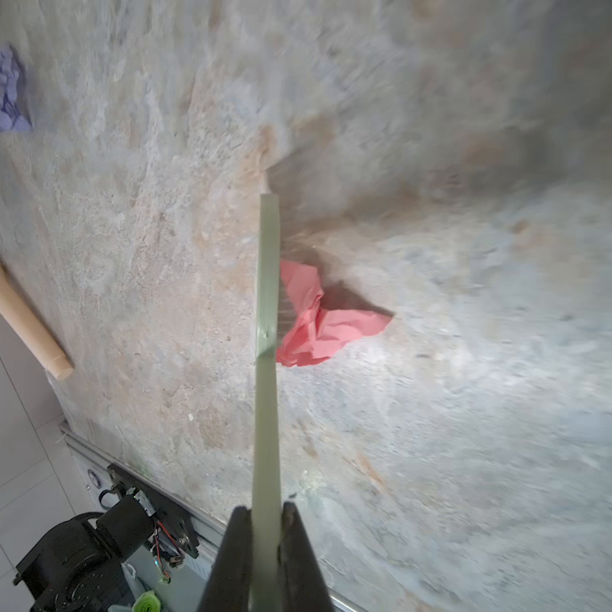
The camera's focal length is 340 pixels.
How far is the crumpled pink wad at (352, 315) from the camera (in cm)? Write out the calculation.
Actual size ≈ 4.7 cm
Opposite edges: (297, 314), (391, 317)
Size in pixels = √((391 − 297)² + (317 − 314)²) = 94 px
Distance = focal length × actual size ÷ size in pixels = 340 × 4.7 ÷ 94 = 17.0 cm
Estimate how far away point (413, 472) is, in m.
0.193
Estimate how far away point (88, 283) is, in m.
0.368
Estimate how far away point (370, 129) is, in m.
0.143
